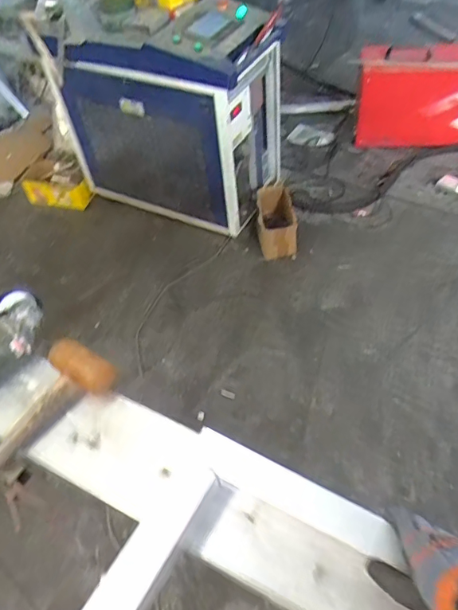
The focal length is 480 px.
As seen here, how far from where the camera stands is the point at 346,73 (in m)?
2.057

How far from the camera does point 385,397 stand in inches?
56.49

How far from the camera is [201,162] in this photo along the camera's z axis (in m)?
1.639

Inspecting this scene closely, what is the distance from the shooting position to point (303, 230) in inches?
73.31

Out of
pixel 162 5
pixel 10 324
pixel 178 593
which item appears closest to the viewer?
pixel 10 324

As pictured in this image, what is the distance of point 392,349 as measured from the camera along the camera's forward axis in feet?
4.985

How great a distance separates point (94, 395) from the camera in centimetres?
78.3

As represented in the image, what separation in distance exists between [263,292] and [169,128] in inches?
24.57

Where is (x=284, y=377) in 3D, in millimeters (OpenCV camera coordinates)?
(175, 227, 1506)

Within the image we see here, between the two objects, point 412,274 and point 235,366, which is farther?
point 412,274

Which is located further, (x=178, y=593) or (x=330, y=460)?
(x=330, y=460)

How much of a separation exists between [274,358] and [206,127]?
0.747m

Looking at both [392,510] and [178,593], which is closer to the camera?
[392,510]

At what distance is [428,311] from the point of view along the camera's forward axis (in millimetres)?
1644

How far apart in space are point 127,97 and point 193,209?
17.58 inches

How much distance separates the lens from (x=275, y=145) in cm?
194.2

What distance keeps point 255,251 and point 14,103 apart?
154.0 cm

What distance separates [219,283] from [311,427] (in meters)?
0.661

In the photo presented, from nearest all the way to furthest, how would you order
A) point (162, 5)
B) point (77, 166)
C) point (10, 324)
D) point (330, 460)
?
point (10, 324)
point (330, 460)
point (162, 5)
point (77, 166)

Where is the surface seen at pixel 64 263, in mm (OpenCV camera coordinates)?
(-647, -160, 1936)

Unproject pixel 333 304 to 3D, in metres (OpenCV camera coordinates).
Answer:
(0.359, -0.001, 1.657)

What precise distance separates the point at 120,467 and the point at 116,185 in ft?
4.635

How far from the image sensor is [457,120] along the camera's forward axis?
2.356m
